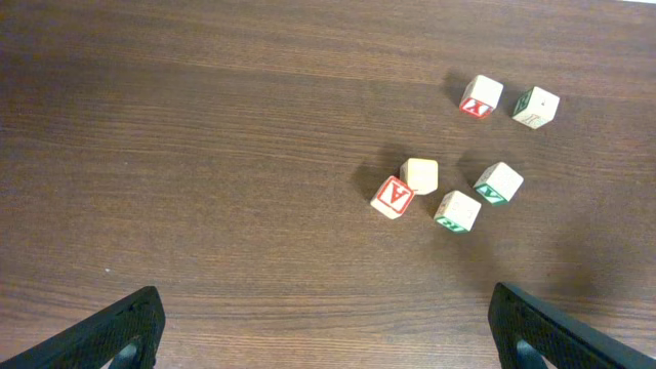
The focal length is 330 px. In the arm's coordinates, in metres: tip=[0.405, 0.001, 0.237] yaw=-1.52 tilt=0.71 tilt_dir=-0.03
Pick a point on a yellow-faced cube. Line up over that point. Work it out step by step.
Yellow-faced cube: pixel (419, 175)
Going straight down, the gripper lands at: (311, 280)
Gap right in the picture ≈ 0.107 m
Gap up in the picture ≈ 0.102 m
Picture right, in the arm's axes = (cos(yaw), sin(yaw)) = (cos(-1.52), sin(-1.52)) = (0.051, -0.999)
Picture up, in the arm's axes = (-sin(yaw), cos(yaw)) = (0.999, 0.051)
Move = gap right · picture right + gap up · picture up = 0.107 · (0.051, -0.999) + 0.102 · (0.999, 0.051) = (0.107, -0.102) m
Goal = tip + move = (0.405, 0.001) + (0.107, -0.102) = (0.512, -0.101) m
Length of the move = √(0.107² + (-0.102)²) = 0.148 m
Already lined up (within 0.02 m)? 0.148 ≥ 0.02, so no
